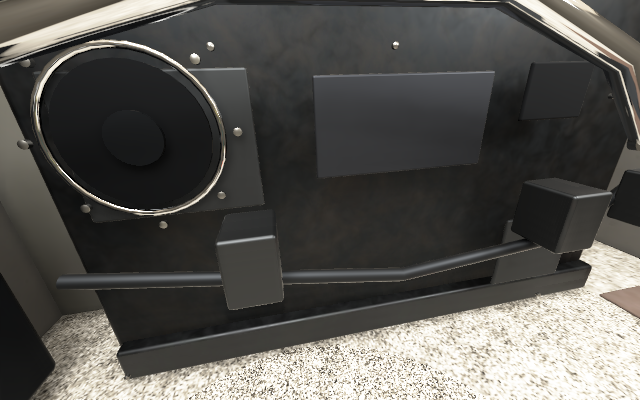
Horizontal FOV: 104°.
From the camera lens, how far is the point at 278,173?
76.7 centimetres

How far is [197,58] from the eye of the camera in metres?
0.53

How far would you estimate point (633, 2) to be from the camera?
0.79 meters

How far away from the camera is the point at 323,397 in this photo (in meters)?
0.80

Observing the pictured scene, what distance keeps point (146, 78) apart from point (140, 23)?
229 millimetres

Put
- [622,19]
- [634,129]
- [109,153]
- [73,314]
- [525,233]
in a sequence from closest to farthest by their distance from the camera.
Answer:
1. [109,153]
2. [525,233]
3. [634,129]
4. [622,19]
5. [73,314]

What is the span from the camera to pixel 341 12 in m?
0.65

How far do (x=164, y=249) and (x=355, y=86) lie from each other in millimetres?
739

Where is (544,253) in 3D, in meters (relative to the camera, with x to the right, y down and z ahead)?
(0.878, 0.209, 0.979)

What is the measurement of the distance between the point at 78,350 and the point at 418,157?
1464 mm

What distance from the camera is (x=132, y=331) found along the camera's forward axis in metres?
0.86

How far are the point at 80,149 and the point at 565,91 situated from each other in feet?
4.25

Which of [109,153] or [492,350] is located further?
[492,350]

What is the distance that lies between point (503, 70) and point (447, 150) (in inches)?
13.17

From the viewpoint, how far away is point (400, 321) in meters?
1.03

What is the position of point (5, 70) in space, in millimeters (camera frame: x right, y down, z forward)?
(-709, -292, 565)

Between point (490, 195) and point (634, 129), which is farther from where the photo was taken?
point (490, 195)

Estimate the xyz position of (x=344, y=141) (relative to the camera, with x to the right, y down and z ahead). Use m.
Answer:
(0.066, -0.157, 0.670)

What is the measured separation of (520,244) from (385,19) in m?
0.68

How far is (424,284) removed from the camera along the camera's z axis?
1051 millimetres

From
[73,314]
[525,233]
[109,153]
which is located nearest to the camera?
[109,153]

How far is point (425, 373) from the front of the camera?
2.811ft

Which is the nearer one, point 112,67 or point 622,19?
point 112,67
